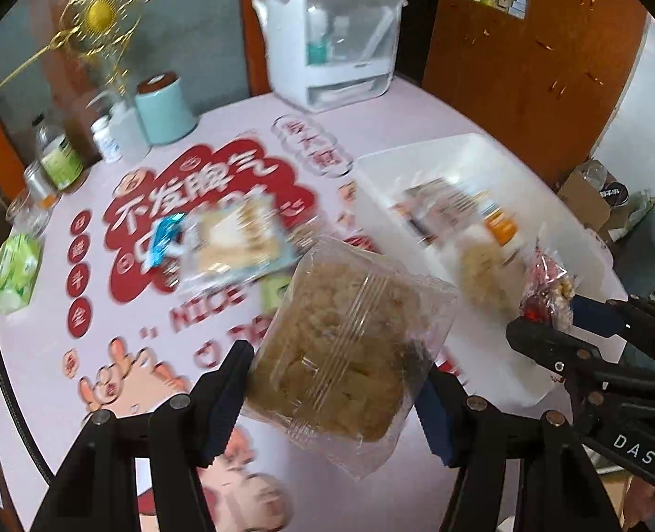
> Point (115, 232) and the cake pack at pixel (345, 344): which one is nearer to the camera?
The cake pack at pixel (345, 344), by the look of it.
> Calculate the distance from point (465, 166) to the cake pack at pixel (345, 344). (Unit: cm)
Roughly 43 cm.
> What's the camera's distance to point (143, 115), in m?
Approximately 0.41 m.
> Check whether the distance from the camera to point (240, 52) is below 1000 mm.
yes
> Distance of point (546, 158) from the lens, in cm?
132 cm from the camera.
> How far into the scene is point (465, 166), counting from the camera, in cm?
Depth: 42 cm.
